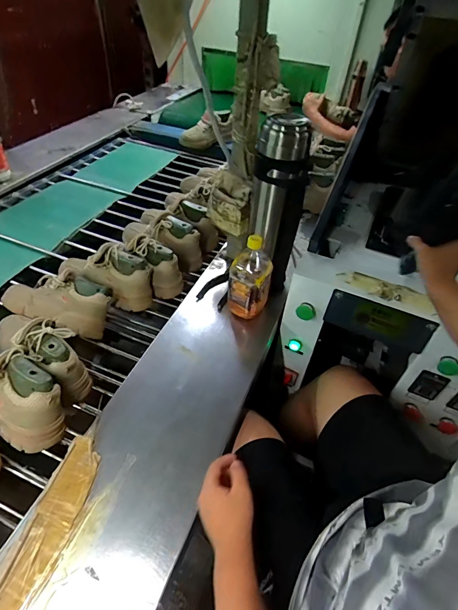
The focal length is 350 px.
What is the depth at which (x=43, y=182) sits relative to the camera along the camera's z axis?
1.446 metres

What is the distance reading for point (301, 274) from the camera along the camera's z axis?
0.735m

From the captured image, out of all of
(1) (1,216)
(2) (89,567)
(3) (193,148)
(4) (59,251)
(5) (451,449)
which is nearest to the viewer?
(2) (89,567)

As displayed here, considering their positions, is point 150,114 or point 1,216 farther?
point 150,114

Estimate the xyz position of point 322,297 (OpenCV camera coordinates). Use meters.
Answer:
(0.205, -0.016, 0.755)

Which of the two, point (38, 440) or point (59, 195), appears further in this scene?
point (59, 195)

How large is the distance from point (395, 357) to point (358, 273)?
1.600 ft

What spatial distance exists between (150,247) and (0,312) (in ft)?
1.356

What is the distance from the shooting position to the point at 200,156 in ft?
5.726

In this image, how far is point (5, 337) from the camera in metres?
0.770

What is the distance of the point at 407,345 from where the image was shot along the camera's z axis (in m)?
0.736

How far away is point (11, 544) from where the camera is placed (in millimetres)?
505

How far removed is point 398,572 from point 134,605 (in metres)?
0.380

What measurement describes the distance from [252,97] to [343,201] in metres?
0.398

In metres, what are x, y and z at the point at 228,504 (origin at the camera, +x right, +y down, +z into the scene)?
(-0.001, 0.265, 0.460)

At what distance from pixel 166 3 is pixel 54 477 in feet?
2.176

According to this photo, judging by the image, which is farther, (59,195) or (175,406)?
(59,195)

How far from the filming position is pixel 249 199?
2.695 ft

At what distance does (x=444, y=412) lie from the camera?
817 mm

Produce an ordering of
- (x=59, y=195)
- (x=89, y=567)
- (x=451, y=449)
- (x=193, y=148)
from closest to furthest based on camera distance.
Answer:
(x=89, y=567) < (x=451, y=449) < (x=59, y=195) < (x=193, y=148)

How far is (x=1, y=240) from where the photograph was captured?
109.4 cm

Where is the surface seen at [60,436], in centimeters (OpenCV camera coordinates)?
(-31.3, 24.5, 64.4)

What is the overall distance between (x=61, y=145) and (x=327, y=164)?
4.096 feet
